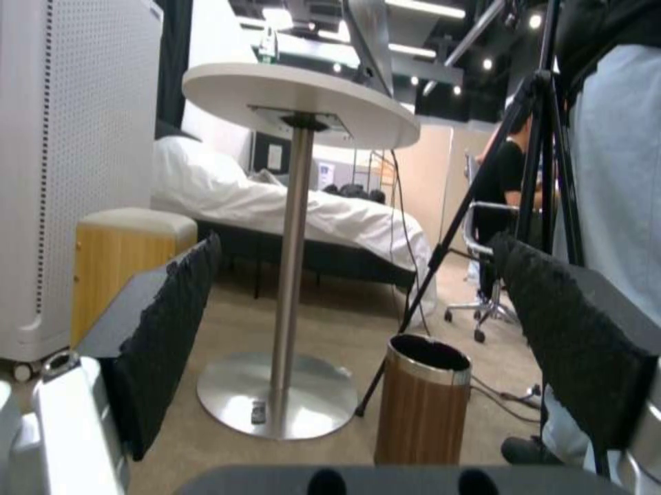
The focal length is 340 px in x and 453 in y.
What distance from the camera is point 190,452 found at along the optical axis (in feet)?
2.616

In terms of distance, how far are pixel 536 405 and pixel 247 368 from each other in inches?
41.23

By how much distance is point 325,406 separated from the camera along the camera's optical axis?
1.048 metres

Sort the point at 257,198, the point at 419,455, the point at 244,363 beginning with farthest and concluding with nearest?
the point at 257,198 > the point at 244,363 > the point at 419,455

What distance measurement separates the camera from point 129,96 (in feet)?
3.805

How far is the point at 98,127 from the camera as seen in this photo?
3.459ft

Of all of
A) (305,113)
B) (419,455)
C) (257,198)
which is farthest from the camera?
(257,198)

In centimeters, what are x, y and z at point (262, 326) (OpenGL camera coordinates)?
(-35.6, -29.5, -166.3)

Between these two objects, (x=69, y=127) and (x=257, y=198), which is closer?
(x=69, y=127)

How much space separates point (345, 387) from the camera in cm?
117.9

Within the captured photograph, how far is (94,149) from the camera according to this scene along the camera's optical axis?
3.457ft

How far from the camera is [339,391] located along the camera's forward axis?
114.9 centimetres

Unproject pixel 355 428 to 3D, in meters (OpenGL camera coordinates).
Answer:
(0.062, -0.404, -0.991)

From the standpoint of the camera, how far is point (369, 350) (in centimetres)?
156.4

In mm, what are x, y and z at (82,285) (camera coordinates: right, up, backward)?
(-605, -70, -796)

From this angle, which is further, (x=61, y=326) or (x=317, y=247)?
(x=317, y=247)

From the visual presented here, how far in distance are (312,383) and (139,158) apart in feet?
2.965

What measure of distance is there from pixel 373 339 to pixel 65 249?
1.282 m

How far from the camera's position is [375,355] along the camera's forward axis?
5.060 feet

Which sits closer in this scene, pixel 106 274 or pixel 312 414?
pixel 106 274

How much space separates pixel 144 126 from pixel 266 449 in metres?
1.004

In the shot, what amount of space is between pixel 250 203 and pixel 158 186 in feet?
1.797

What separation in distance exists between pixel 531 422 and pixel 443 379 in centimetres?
63.6
